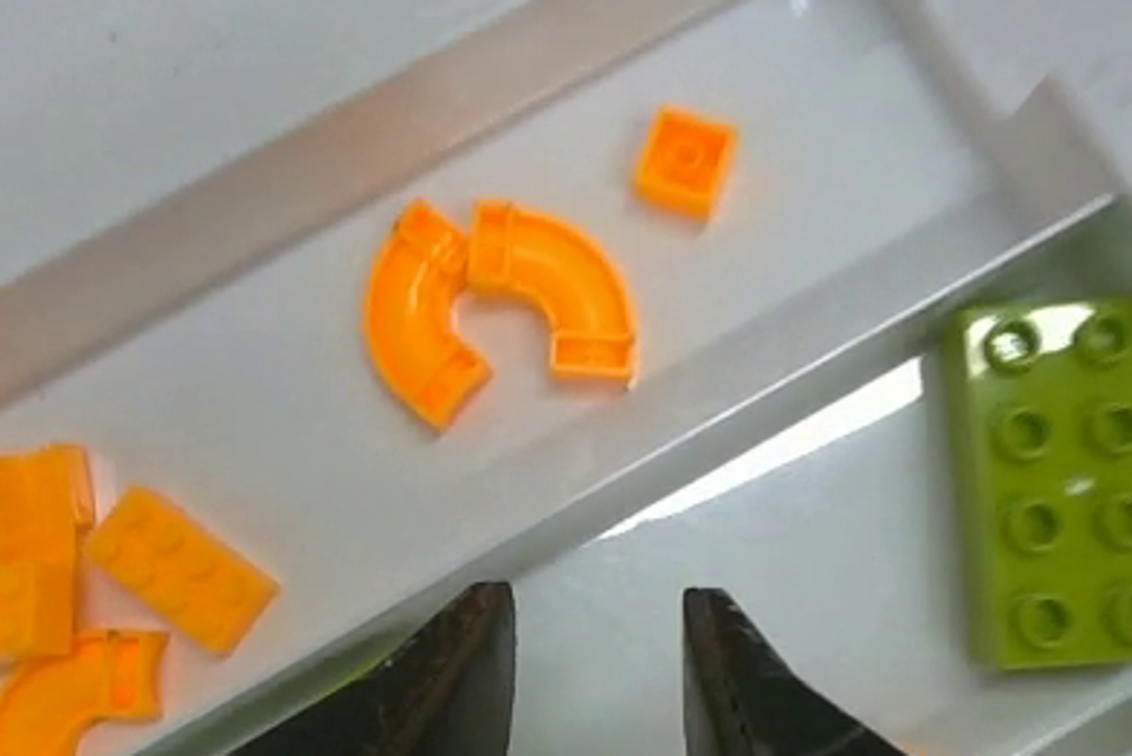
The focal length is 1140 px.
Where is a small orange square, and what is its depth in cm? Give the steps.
Position in the image: (684, 166)
Endpoints: (670, 206), (699, 118)
Apparent span = sqrt((699 - 670)**2 + (206 - 118)**2) = 93 px
Physical span ~ 1.8 cm
Distance from the camera = focal length * physical span / apparent span = 1140 * 1.8 / 93 = 22.1 cm
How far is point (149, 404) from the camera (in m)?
0.219
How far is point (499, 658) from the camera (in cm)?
14.8
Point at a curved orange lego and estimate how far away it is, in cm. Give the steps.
Position in the image: (427, 363)
Endpoints: (402, 213), (442, 426)
Apparent span = sqrt((442 - 402)**2 + (426 - 213)**2) = 217 px
Physical span ~ 4.2 cm
Distance from the camera = focal length * physical span / apparent span = 1140 * 4.2 / 217 = 22.1 cm
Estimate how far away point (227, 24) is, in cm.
23.3
